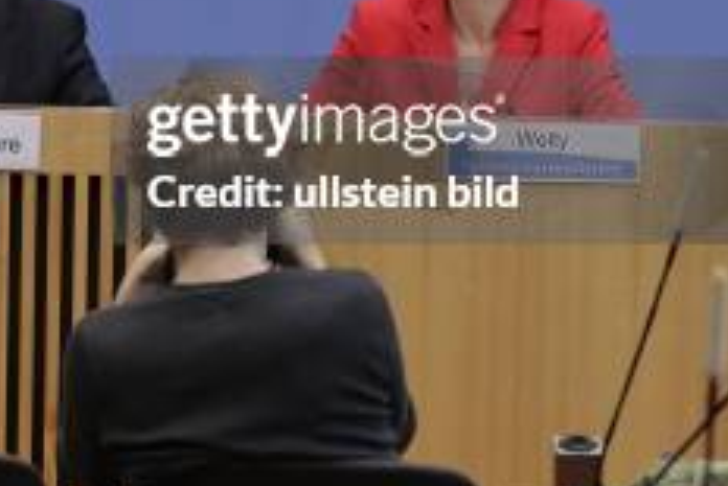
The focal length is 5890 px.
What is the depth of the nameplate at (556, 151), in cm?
970.3
